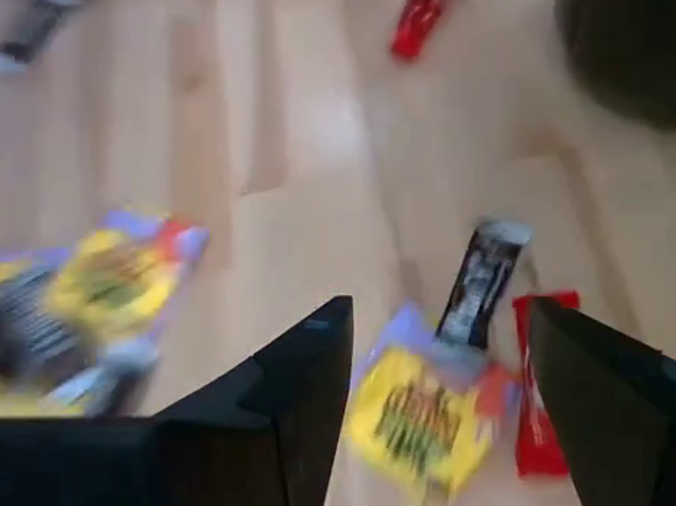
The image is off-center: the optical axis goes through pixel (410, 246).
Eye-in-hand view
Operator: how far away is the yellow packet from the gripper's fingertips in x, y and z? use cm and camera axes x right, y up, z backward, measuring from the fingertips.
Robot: (-1.1, -6.9, -13.6)
